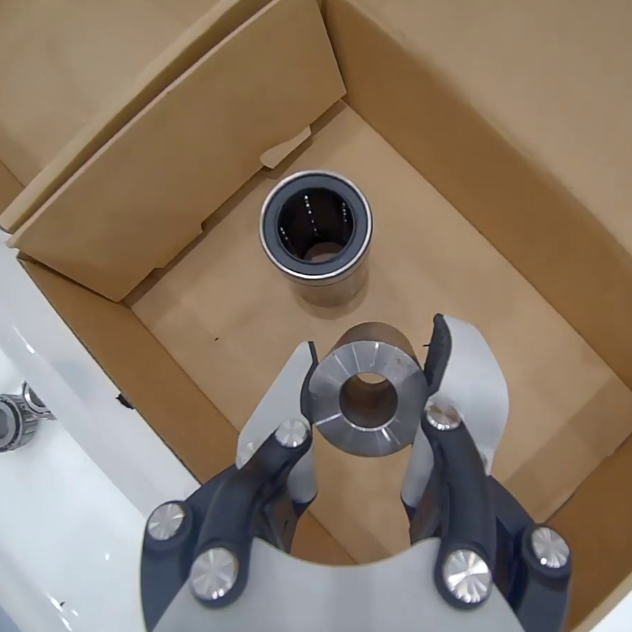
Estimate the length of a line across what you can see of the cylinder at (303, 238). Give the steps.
Physical span ≈ 4.9 cm
Endpoints: (261, 238), (371, 238)
Span in pixels = 371 − 261 = 110 px
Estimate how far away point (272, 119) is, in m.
0.192
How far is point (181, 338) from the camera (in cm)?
21.5
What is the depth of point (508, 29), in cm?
12.7
